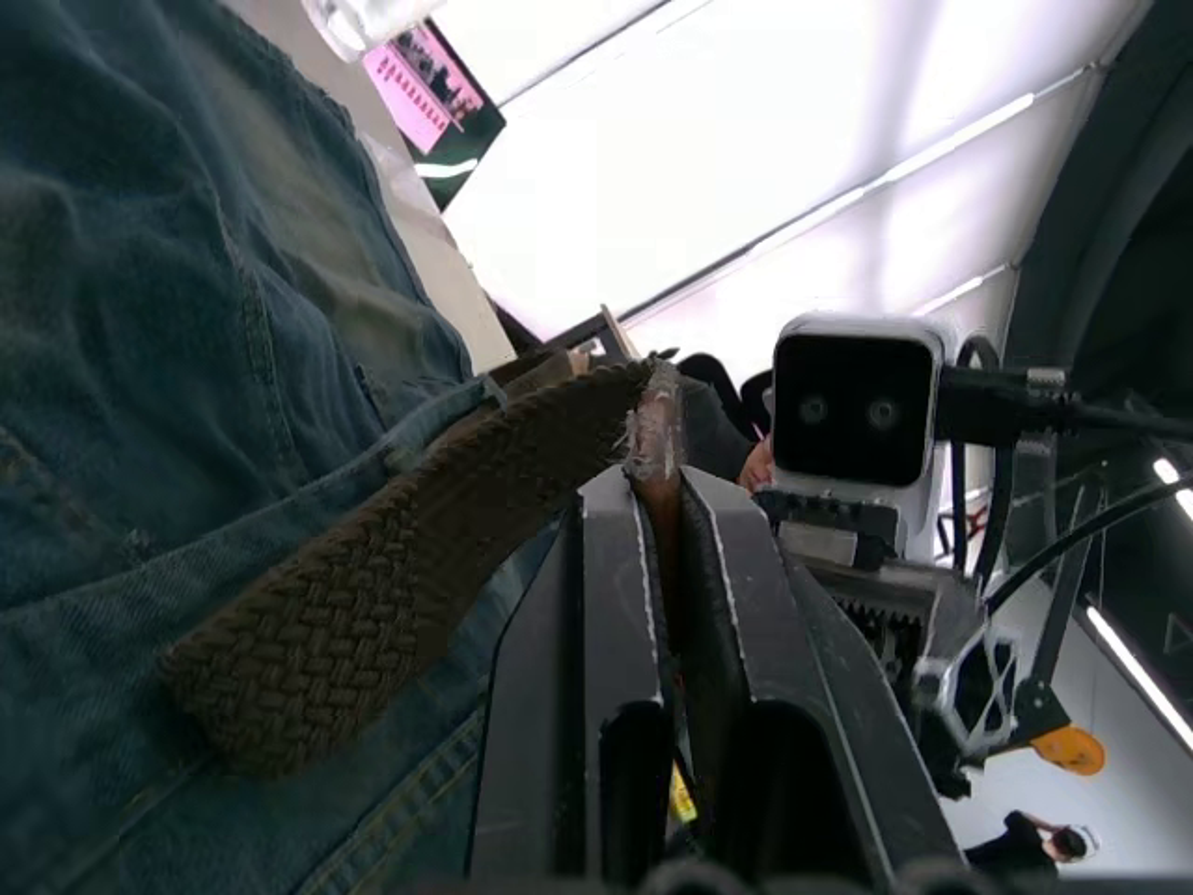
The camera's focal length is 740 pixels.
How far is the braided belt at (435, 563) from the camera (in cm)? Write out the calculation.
Actual span ≈ 3.3 cm
Edges: (379, 490), (469, 607)
Apparent span = √((469 − 379)² + (607 − 490)²) = 148 px
Distance from the camera = focal length × actual span ÷ apparent span = 740 × 3.3 ÷ 148 = 16.5 cm
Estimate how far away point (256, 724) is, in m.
0.150
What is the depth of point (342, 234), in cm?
40.2
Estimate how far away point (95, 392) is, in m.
0.173
